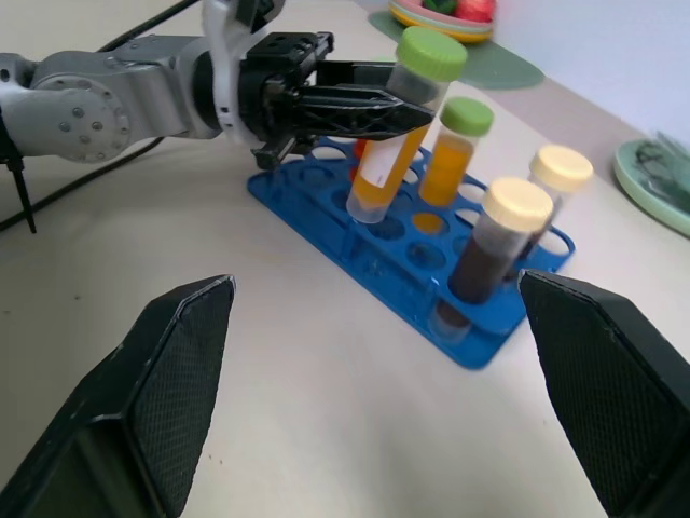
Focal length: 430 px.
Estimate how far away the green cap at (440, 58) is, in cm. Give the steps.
Actual span ≈ 3.5 cm
Edge pixels: (400, 42), (463, 67)
Span in pixels = sqrt((463 - 400)^2 + (67 - 42)^2) = 68 px
Depth = focal length * actual span / span in pixels = 430 * 3.5 / 68 = 22.1 cm
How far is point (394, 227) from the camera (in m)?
0.292
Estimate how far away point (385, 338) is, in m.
0.282
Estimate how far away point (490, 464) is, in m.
0.230
